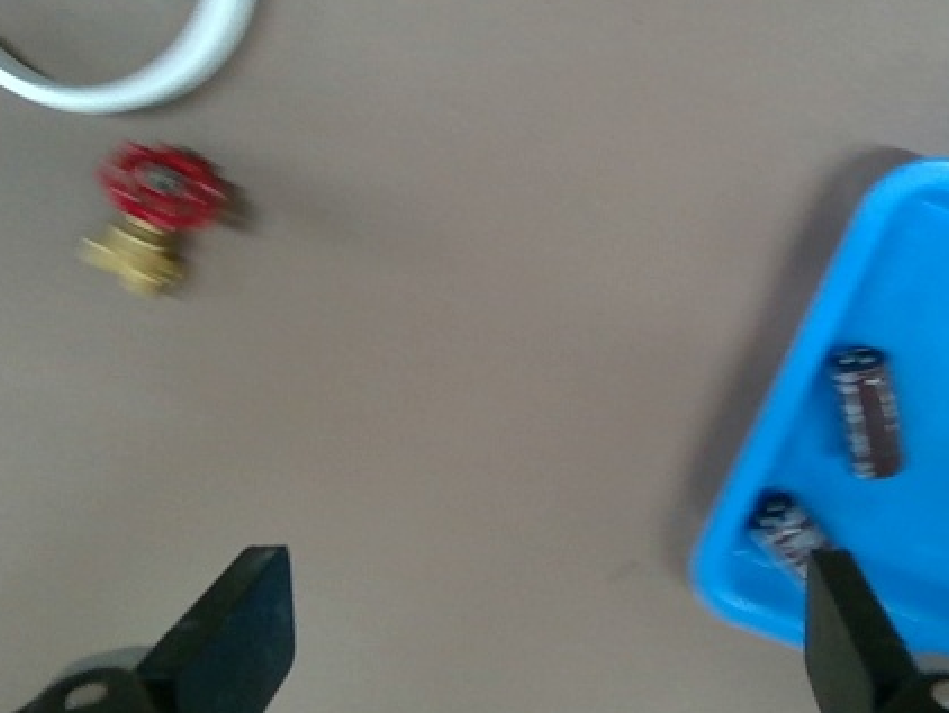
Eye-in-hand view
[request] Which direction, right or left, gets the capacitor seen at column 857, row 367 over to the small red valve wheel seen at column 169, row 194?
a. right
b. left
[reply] b. left
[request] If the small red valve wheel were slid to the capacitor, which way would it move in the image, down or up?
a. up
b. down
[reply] b. down
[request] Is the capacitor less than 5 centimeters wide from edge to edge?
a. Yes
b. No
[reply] a. Yes
